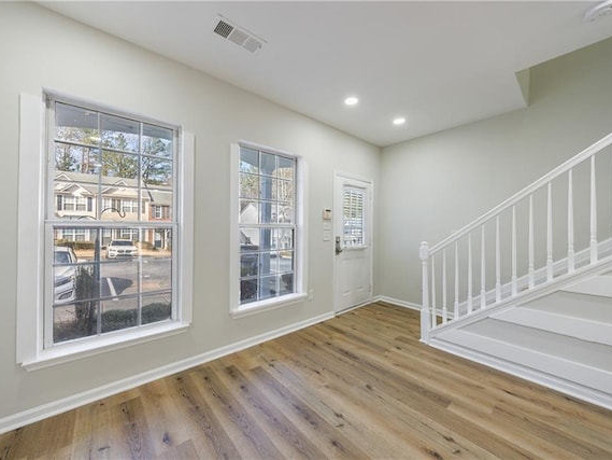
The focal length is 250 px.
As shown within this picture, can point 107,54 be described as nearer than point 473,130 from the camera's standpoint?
Yes

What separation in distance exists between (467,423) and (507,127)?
335 centimetres

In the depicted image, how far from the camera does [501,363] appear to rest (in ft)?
7.83

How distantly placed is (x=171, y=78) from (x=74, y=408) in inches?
106

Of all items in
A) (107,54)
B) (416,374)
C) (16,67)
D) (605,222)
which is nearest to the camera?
(16,67)

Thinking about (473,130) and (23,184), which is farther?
(473,130)

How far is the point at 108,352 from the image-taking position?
1882 mm

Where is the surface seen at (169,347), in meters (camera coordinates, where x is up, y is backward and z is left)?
(-1.04, -2.18, 1.21)

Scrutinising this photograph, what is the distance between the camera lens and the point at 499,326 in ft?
7.86

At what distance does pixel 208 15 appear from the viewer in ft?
5.74

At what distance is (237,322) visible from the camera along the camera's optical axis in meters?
2.63

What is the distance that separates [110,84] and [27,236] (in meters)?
1.25

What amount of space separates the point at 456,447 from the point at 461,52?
2852 millimetres

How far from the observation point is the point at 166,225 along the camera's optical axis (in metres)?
2.23

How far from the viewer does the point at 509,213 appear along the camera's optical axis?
321 centimetres

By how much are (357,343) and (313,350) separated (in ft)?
1.77

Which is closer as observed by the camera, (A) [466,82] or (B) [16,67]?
(B) [16,67]

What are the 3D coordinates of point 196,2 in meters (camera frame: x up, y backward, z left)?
(1.50, -1.65, 0.73)

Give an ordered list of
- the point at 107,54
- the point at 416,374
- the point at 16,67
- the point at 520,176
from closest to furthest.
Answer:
the point at 16,67
the point at 107,54
the point at 416,374
the point at 520,176

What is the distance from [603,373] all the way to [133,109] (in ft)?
13.4

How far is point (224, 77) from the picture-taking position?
2.44 meters

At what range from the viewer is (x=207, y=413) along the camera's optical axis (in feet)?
5.69

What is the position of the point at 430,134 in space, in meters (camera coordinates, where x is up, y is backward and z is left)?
(1.47, -3.94, -1.91)
